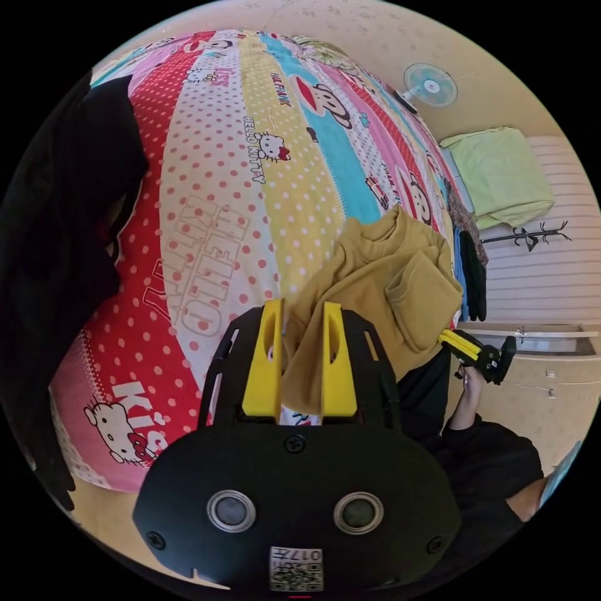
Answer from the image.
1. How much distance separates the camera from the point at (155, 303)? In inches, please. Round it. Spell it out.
Four inches.
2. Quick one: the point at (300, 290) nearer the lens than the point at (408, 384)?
Yes.
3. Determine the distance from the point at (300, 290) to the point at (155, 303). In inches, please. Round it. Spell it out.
Five inches.
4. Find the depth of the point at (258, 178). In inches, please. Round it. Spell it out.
Six inches.
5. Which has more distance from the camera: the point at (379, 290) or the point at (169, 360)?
The point at (379, 290).
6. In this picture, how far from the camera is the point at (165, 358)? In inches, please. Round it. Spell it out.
Four inches.
